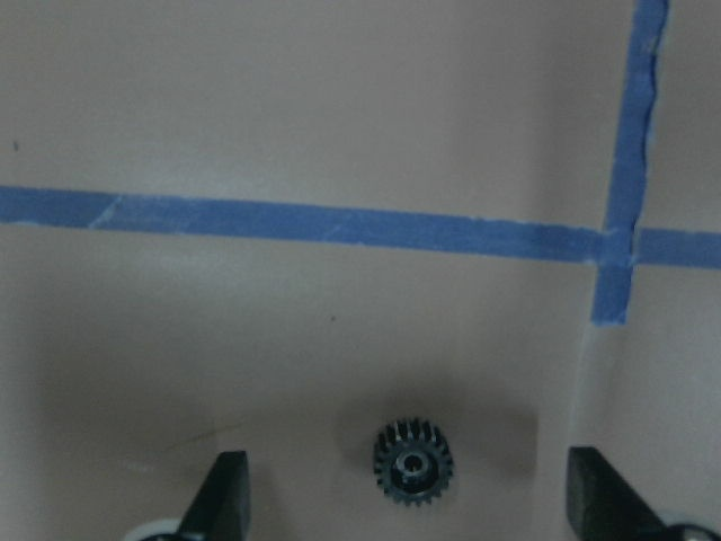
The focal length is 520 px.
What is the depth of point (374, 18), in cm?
13.6
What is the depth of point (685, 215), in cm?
14.3
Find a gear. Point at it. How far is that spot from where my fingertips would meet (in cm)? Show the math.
Where the fingertips would meet: at (404, 460), depth ≈ 16.0 cm
Gear: at (411, 453), depth ≈ 14.6 cm
Forward = object depth − fingertip depth = 14.6 − 16.0 = -1.4 cm
Right of the fingertips ≈ 0.1 cm
Down from the fingertips ≈ -0.7 cm
Straight-line distance = √(forward² + right² + down²) = √((-1.4)² + 0.1² + (-0.7)²) = 1.6 cm
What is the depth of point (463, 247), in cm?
14.4
